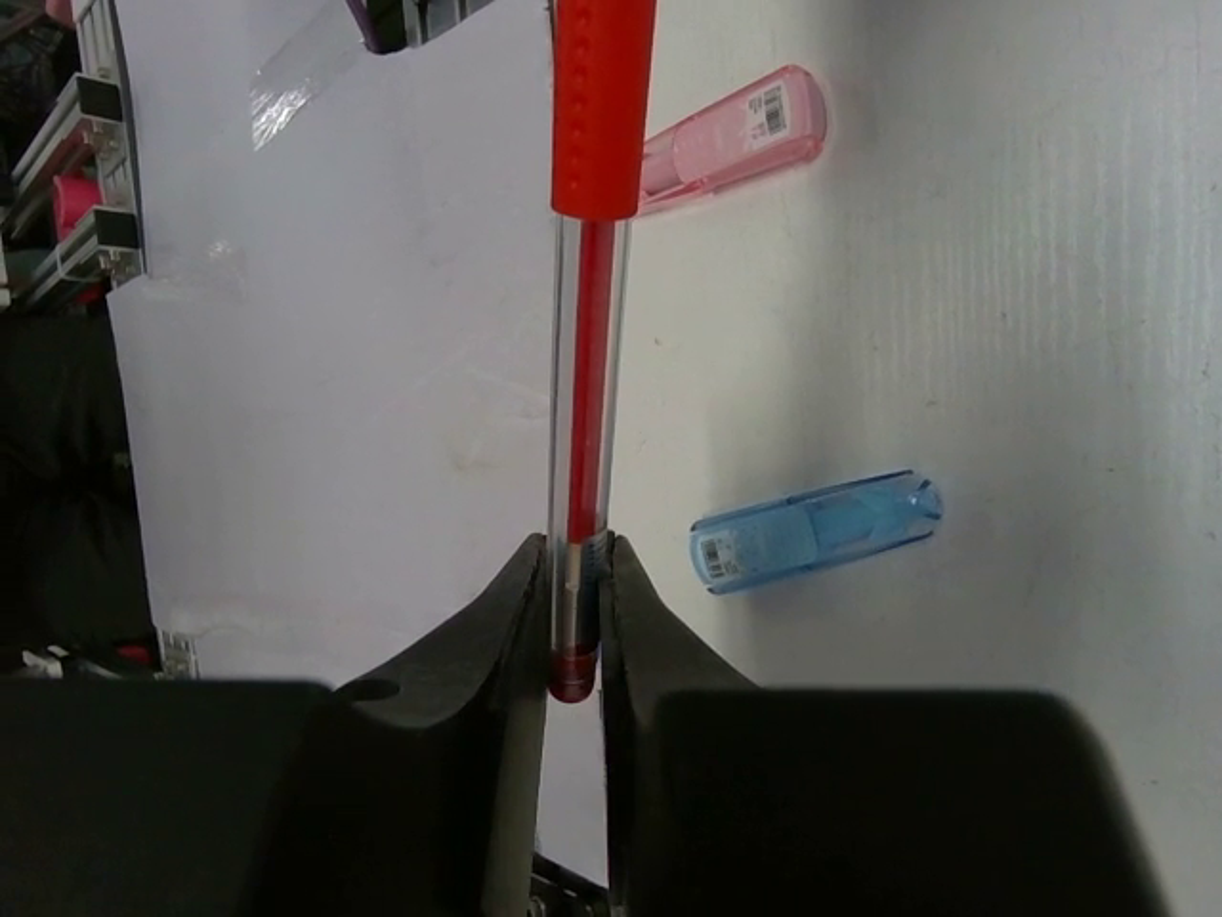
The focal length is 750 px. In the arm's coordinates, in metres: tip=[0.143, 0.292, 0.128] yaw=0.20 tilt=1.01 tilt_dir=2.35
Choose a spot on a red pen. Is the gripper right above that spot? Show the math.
Red pen: at (604, 37)
Spot straight below the gripper: (818, 498)
Gap right in the picture ≈ 0.045 m (measured parallel to the ground, though from here the point appears left of the landing spot)
Gap up in the picture ≈ 0.070 m
Picture right, in the arm's axes = (cos(yaw), sin(yaw)) = (cos(0.20), sin(0.20)) = (0.980, 0.199)
Picture up, in the arm's axes = (-sin(yaw), cos(yaw)) = (-0.199, 0.980)
Move = gap right * picture right + gap up * picture up = 0.045 * (0.980, 0.199) + 0.070 * (-0.199, 0.980) = (0.030, 0.078) m
Target = tip + move = (0.143, 0.292) + (0.030, 0.078) = (0.173, 0.370) m
Length of the move = sqrt(0.030^2 + 0.078^2) = 0.084 m
Lined up (within 0.02 m)? 0.084 >= 0.02, so no
